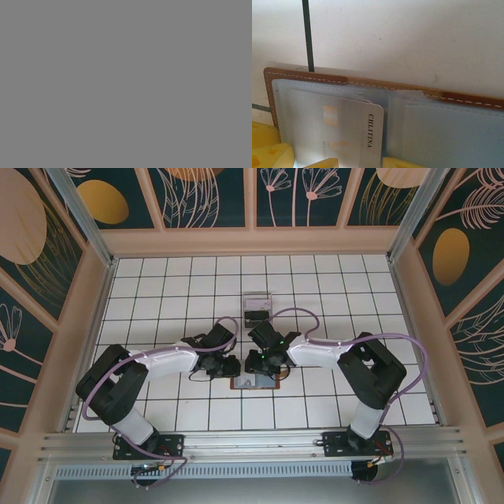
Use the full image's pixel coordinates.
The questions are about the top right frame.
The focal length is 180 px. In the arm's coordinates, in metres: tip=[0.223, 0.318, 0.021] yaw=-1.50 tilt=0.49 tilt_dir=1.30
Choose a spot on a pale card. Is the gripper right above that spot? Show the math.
Pale card: at (348, 140)
Spot straight below the gripper: (361, 167)
Error right in the image ≈ -0.007 m
Error up in the image ≈ 0.015 m
Image right, in the arm's axes = (cos(yaw), sin(yaw)) = (cos(-1.50), sin(-1.50)) = (0.071, -0.997)
Image up, in the arm's axes = (-sin(yaw), cos(yaw)) = (0.997, 0.071)
Move = error right * image right + error up * image up = -0.007 * (0.071, -0.997) + 0.015 * (0.997, 0.071) = (0.014, 0.008) m
Goal = tip + move = (0.223, 0.318) + (0.014, 0.008) = (0.237, 0.326) m
Distance to move = sqrt(0.014^2 + 0.008^2) = 0.016 m
Lined up (within 0.02 m)? 0.016 < 0.02, so yes
